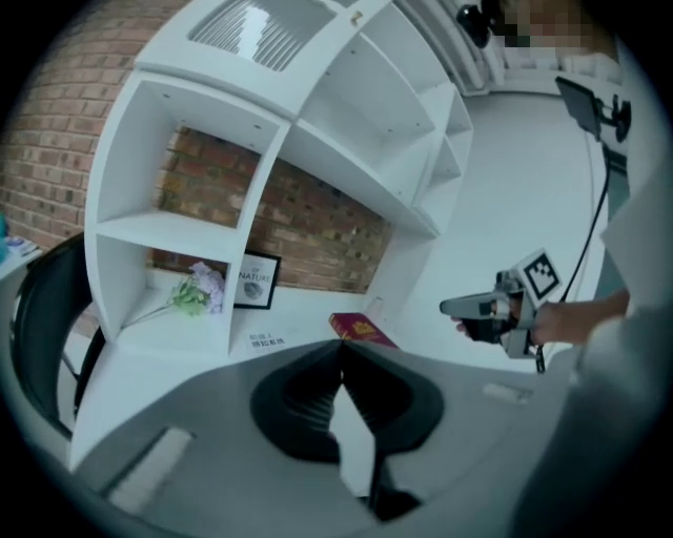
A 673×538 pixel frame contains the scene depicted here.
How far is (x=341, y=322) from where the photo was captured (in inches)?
22.92

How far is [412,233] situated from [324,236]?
44.1 centimetres

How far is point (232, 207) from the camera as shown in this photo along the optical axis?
1.463 feet

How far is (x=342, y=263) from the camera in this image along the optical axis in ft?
2.620

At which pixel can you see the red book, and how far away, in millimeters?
(364, 330), 579 millimeters

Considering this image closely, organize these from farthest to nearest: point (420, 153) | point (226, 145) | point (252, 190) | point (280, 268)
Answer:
point (280, 268) > point (420, 153) > point (226, 145) > point (252, 190)

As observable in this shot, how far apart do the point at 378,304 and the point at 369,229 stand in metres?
0.389

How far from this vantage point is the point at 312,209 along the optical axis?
1.982 ft

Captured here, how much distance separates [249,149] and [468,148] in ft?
3.081

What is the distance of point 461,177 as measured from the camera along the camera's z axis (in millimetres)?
564

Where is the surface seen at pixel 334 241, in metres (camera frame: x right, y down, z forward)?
(-0.017, -0.111, 0.721)

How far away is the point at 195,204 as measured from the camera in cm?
37.3

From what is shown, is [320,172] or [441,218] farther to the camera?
[441,218]

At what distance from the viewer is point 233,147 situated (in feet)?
1.208

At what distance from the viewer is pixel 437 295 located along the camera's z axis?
0.664m

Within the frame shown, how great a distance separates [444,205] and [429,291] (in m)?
0.409

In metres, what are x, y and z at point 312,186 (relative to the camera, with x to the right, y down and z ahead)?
(-0.099, -0.301, 0.565)
